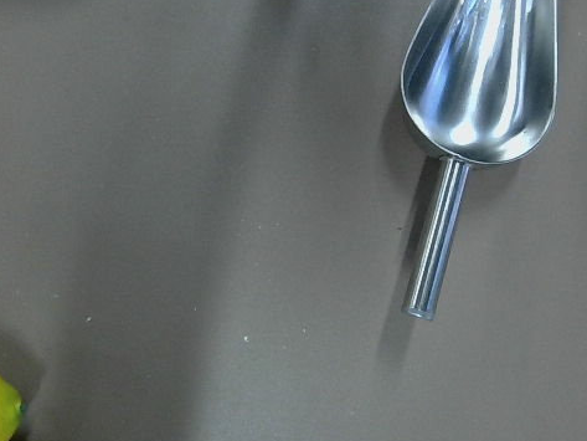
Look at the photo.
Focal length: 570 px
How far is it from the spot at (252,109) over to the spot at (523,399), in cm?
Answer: 26
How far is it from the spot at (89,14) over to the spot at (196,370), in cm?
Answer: 24
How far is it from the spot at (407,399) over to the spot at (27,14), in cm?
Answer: 35
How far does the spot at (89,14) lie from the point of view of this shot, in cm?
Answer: 37
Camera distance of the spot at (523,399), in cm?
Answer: 37
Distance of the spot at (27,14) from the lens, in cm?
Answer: 37
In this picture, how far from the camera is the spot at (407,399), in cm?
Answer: 37
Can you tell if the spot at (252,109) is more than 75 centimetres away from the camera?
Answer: nope
